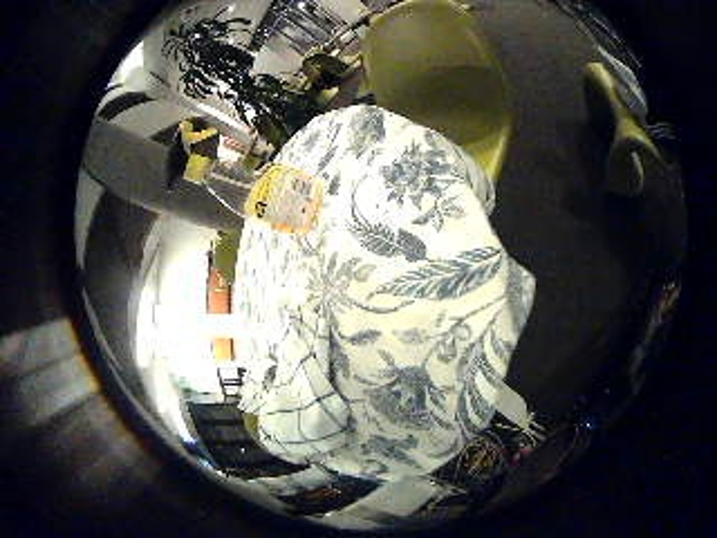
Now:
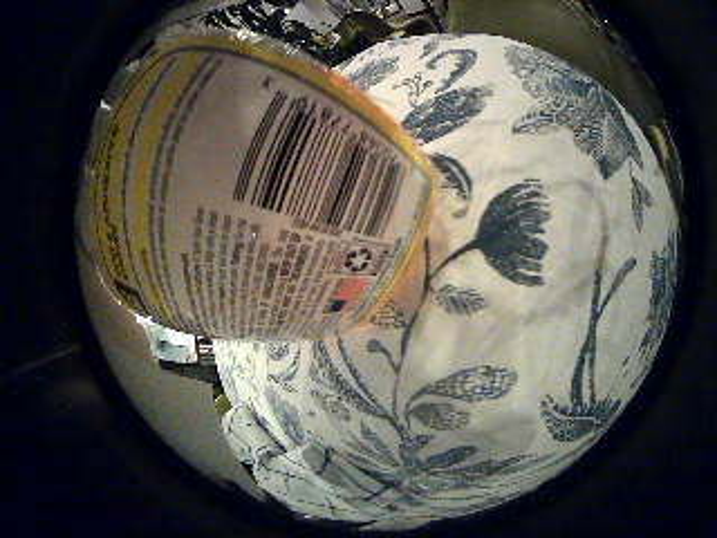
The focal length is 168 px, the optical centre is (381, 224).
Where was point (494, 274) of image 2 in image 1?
[330, 196]
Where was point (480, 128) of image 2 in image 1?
[332, 161]
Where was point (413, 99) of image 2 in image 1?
[321, 154]
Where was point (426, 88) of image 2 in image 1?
[325, 148]
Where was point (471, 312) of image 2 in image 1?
[327, 206]
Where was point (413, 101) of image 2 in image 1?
[321, 155]
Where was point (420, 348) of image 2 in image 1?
[319, 221]
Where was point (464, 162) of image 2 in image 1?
[328, 173]
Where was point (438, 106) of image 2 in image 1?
[326, 156]
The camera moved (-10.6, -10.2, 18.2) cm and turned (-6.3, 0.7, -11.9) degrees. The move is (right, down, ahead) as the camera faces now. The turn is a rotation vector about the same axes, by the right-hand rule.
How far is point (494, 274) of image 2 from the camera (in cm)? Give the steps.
Same point in image 1: (330, 196)
Lens distortion: too large to triangulate
Estimated depth ≈ 5.3 cm
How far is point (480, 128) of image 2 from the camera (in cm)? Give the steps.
Same point in image 1: (332, 161)
Lens distortion: too large to triangulate
Estimated depth ≈ 6.8 cm
